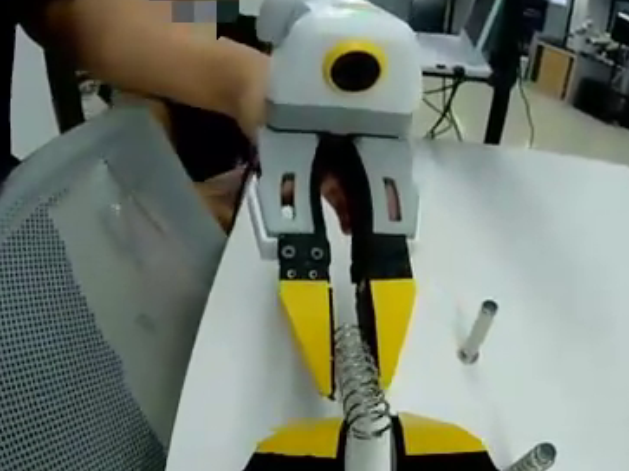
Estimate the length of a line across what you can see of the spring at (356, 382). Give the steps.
True size ≈ 1.6 cm
Edges: (338, 388), (378, 375)
Apparent size = √((378 - 338)² + (388 - 375)²) = 42 px
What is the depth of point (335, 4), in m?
0.138
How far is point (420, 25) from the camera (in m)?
4.279
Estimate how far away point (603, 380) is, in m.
0.249
